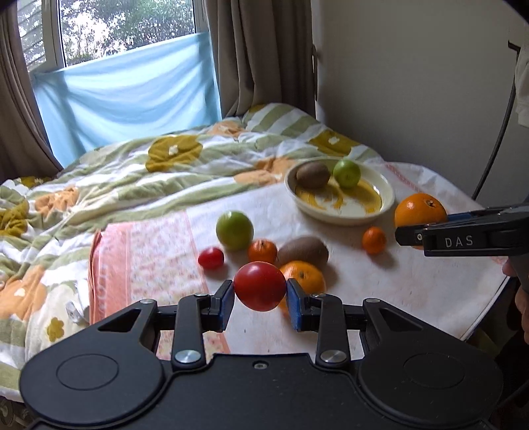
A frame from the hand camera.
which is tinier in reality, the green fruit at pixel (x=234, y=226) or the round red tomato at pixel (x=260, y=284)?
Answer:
round red tomato
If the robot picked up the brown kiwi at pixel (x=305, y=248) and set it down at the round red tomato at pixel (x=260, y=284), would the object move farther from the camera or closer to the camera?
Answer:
closer
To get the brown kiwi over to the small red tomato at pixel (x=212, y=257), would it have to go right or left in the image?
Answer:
left
